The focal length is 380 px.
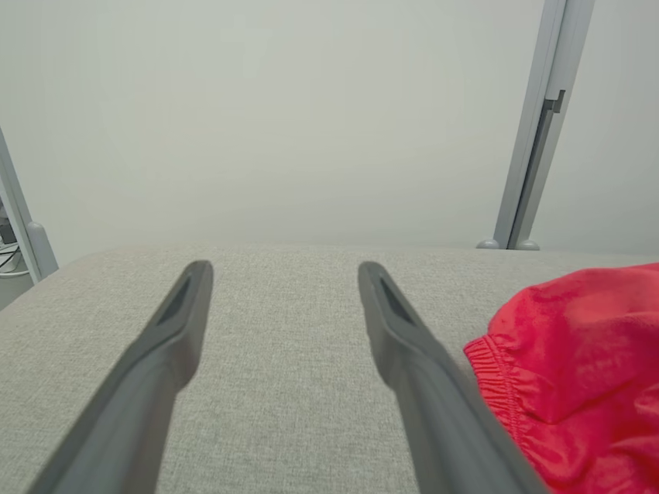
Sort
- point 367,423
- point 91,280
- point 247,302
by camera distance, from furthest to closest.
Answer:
1. point 91,280
2. point 247,302
3. point 367,423

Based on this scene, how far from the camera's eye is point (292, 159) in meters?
0.703

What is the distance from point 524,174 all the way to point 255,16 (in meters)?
0.530

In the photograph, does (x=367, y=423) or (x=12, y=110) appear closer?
(x=367, y=423)

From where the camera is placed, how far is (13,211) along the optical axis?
0.858 metres

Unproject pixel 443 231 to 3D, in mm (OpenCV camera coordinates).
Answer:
(218, -29, 748)

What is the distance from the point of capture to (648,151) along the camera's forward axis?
651mm

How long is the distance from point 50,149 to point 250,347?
75.0cm

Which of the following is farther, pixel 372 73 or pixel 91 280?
pixel 372 73

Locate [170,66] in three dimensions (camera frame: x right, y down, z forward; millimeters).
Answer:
(-280, -319, 644)

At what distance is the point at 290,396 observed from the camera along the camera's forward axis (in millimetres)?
248

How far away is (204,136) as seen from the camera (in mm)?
697

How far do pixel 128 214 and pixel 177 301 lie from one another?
2.703 feet

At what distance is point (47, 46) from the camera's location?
64.3cm

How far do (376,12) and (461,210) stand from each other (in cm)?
36.9

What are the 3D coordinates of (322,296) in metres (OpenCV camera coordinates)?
(-0.006, 0.045, 0.350)

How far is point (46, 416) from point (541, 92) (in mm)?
746

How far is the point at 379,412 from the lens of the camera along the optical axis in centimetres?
23.8

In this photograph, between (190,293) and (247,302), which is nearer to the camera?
(190,293)

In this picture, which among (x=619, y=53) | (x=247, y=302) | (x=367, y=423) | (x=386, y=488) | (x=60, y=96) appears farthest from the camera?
(x=60, y=96)

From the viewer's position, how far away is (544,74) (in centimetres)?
61.0

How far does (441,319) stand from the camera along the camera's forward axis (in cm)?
31.6

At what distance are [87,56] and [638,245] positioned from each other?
3.504 feet
